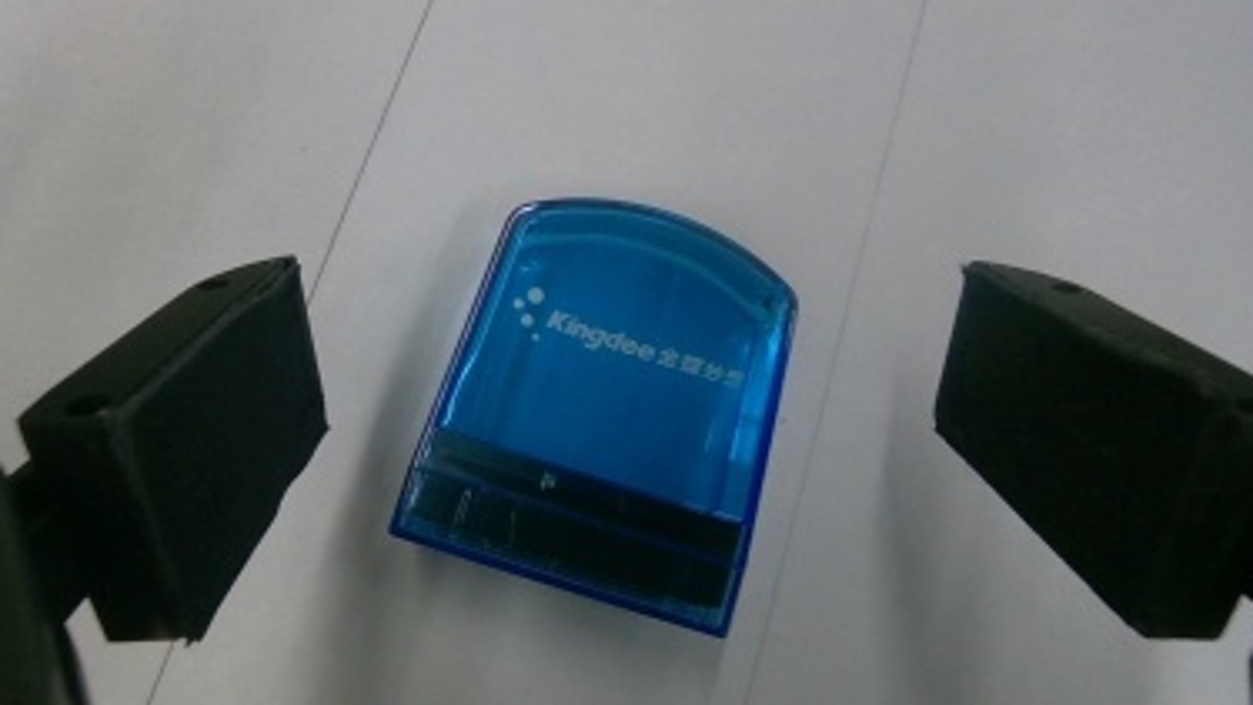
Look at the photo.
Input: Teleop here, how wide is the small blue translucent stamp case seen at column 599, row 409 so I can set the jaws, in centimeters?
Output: 4.8
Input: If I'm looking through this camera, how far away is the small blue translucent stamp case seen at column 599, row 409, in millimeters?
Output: 106
